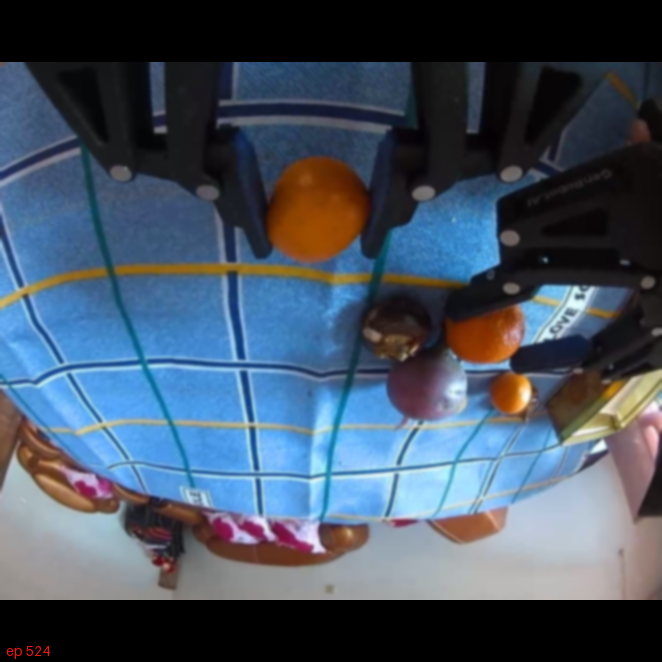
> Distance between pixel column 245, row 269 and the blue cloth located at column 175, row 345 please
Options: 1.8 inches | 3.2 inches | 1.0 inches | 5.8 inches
3.2 inches
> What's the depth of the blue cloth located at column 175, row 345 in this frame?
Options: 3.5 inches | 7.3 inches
7.3 inches
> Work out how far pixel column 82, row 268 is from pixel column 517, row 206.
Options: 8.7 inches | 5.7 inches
8.7 inches
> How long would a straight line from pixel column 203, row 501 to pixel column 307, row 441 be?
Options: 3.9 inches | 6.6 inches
6.6 inches
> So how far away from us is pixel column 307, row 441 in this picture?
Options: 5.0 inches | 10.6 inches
10.6 inches
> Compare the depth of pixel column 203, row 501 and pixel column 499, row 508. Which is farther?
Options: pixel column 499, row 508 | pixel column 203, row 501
pixel column 499, row 508
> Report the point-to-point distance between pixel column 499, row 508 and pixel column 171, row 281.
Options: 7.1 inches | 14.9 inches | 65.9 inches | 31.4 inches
65.9 inches
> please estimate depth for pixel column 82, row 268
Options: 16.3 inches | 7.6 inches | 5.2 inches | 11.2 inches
5.2 inches
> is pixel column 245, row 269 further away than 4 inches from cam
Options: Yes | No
Yes
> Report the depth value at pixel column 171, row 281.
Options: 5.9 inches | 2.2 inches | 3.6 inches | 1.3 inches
5.9 inches
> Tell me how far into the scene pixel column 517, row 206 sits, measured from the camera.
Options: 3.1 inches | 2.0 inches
3.1 inches
